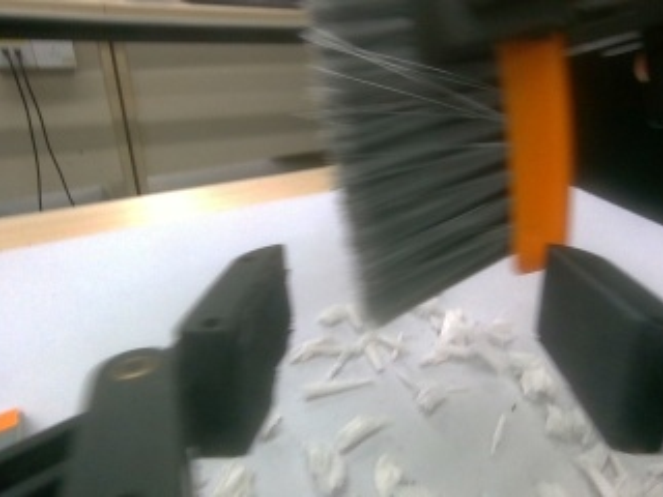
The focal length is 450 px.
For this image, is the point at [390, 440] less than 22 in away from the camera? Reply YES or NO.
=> YES
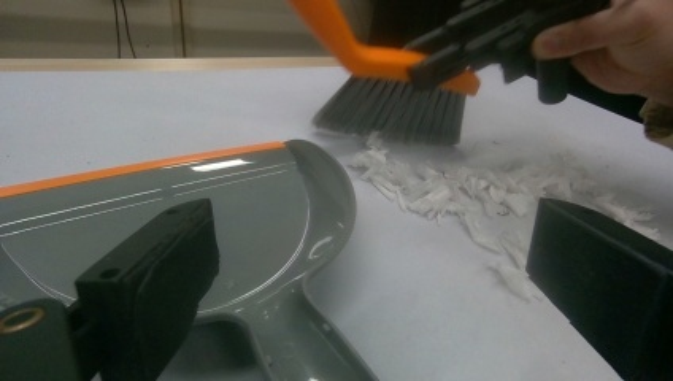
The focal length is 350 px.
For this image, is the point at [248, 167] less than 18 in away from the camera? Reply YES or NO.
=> YES
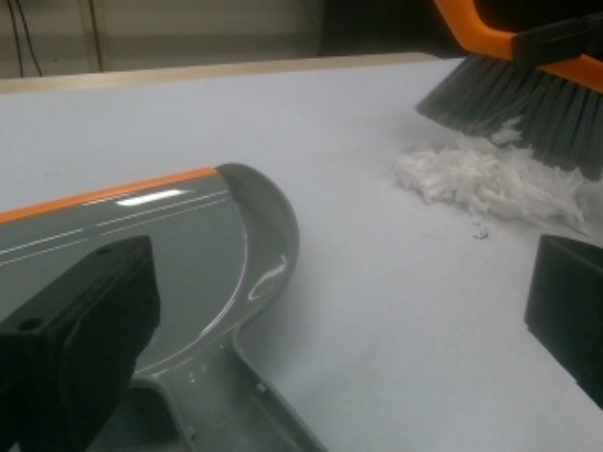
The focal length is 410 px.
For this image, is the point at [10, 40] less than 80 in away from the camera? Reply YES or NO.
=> YES
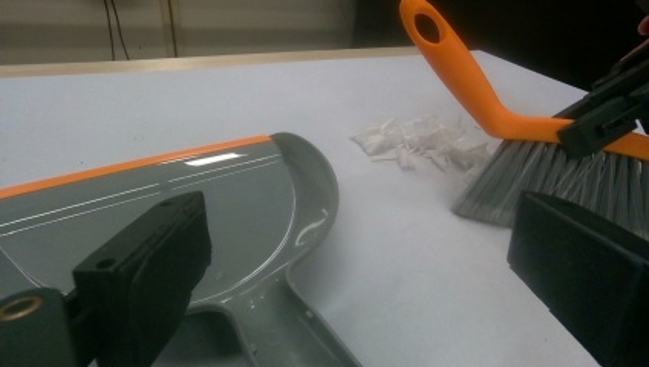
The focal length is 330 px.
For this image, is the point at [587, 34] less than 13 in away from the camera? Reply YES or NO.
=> NO
